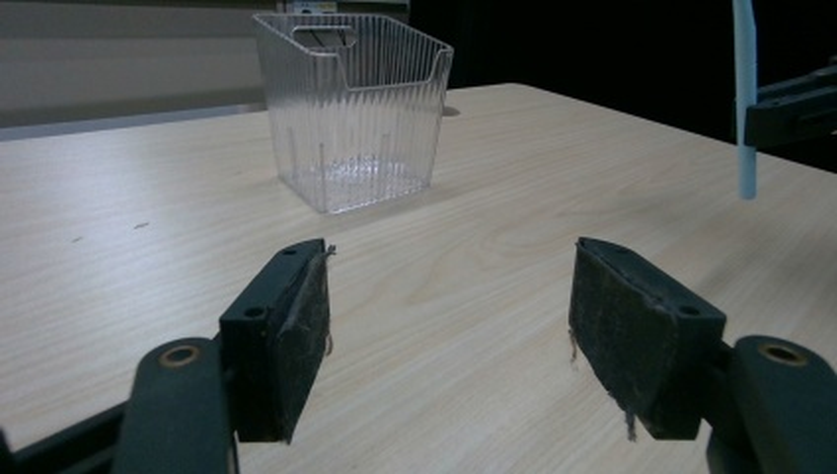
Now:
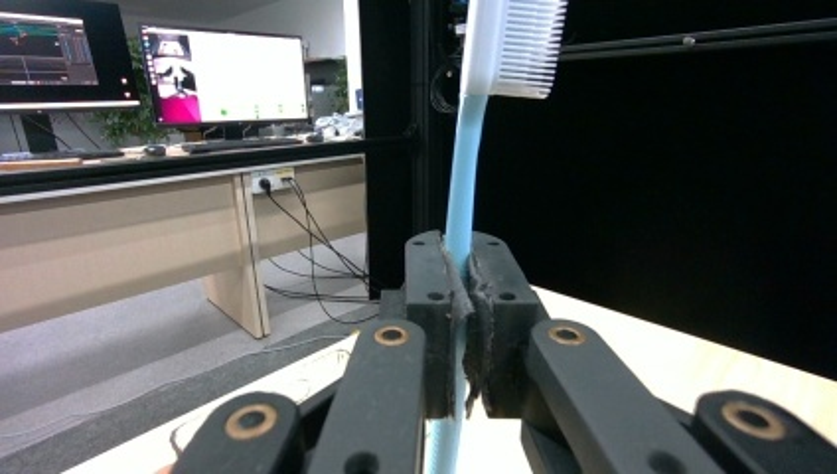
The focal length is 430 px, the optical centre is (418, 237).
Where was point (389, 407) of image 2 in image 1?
on the gripper
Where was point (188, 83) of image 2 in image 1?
out of view
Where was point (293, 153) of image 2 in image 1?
out of view
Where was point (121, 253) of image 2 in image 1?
[166, 68]
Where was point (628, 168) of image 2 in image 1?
[676, 24]
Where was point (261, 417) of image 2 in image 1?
on the gripper
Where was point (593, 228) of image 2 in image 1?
[626, 89]
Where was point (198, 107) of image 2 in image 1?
out of view
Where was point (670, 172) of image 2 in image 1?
[719, 28]
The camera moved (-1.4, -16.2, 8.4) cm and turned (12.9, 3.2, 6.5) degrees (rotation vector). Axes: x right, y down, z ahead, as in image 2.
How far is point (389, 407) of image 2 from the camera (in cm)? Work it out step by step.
Match in image 1: it moves with the camera, so can't triangulate
Estimated depth ≈ 5.6 cm
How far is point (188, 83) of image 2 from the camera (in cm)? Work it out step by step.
Match in image 1: out of view, so can't triangulate
Estimated depth ≈ 146.9 cm
